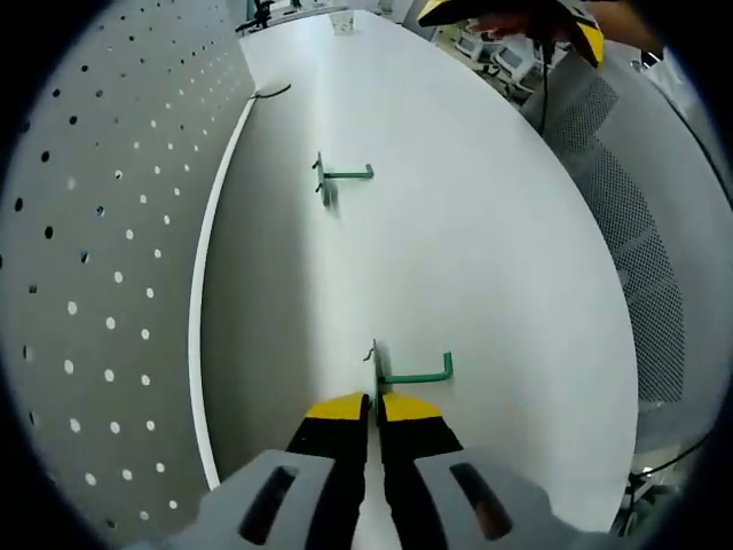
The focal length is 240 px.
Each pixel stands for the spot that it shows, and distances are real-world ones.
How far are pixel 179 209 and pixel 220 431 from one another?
0.156 metres

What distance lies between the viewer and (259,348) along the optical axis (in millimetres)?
134

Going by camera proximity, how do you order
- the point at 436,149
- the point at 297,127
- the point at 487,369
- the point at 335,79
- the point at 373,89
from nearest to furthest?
the point at 487,369 → the point at 436,149 → the point at 297,127 → the point at 373,89 → the point at 335,79

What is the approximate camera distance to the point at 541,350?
4.80 inches

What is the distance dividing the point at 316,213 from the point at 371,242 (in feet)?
0.153

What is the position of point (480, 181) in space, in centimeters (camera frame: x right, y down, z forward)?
(8.9, -7.9, 17.0)

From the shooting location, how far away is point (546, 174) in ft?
0.569

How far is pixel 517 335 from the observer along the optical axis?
127 millimetres

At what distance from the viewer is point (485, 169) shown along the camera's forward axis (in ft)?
0.573

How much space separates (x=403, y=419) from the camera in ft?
0.249

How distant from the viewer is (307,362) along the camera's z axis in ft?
0.426

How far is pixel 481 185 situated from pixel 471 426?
0.172 metres

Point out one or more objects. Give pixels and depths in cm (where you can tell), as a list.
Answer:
- white table (493, 264): 14.4 cm
- green hook (415, 378): 12.3 cm
- pegboard (92, 287)
- black cable (274, 94)

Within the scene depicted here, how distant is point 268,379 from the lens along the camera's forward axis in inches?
4.99

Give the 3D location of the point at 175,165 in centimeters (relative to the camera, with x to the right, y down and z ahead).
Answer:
(-14.2, -8.3, 12.0)

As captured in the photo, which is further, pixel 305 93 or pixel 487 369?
pixel 305 93

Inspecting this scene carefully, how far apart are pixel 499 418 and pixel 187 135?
0.982ft

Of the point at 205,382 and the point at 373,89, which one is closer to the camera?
the point at 205,382
